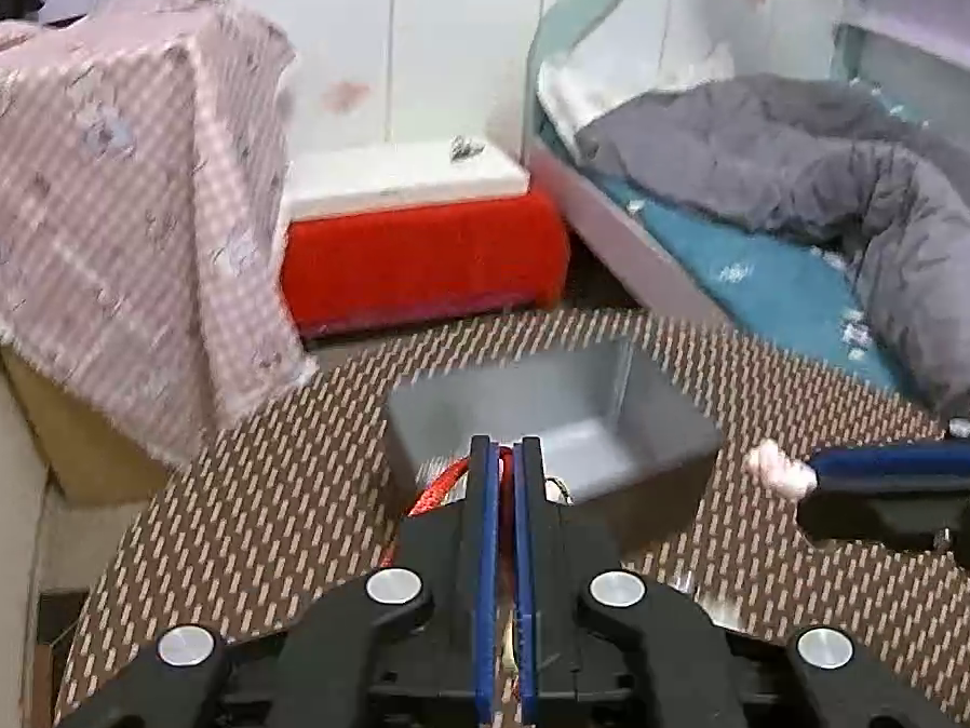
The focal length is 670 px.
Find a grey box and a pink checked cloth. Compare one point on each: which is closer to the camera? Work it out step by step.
Grey box: pixel (630, 446), depth ≈ 36.9 cm
Pink checked cloth: pixel (96, 173), depth ≈ 78.2 cm
Compare the depths: 36.9 < 78.2
Closer: grey box
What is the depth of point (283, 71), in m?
1.355
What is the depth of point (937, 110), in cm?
170.1
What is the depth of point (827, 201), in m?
1.165
